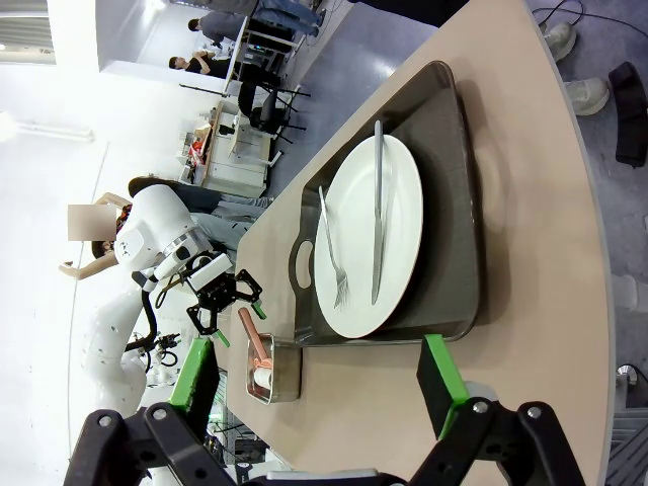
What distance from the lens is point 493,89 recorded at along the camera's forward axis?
30.6 cm

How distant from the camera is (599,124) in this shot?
36.25 inches

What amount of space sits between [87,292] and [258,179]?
2924 millimetres

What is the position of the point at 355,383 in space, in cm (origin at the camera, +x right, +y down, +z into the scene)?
(3.9, 17.3, 45.3)

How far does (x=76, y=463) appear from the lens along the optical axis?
6.4 centimetres

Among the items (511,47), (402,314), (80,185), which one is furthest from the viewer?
(80,185)

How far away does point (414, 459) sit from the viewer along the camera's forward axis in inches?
12.79

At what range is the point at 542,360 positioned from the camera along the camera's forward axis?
0.744ft

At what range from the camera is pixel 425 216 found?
37.5 centimetres

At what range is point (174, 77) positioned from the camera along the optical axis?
13.811 feet

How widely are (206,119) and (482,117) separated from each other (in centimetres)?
508.5

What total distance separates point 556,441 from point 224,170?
4728mm

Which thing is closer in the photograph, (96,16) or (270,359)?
(270,359)

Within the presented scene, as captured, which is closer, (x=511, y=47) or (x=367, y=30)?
(x=511, y=47)

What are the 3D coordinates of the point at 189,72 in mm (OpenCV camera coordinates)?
(-1819, -2374, 4296)

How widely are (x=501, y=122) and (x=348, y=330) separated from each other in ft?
0.966

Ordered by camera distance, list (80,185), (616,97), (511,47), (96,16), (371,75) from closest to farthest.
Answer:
(511,47) < (616,97) < (371,75) < (96,16) < (80,185)

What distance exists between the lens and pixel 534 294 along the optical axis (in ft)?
0.804

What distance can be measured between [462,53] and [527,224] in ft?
0.722

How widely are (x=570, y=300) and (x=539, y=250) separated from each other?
1.90 inches

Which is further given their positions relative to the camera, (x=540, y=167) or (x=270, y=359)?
(x=270, y=359)

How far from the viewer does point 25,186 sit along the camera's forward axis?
3976 millimetres

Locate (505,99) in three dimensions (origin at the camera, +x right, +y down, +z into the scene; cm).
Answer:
(16.6, -13.8, 29.1)
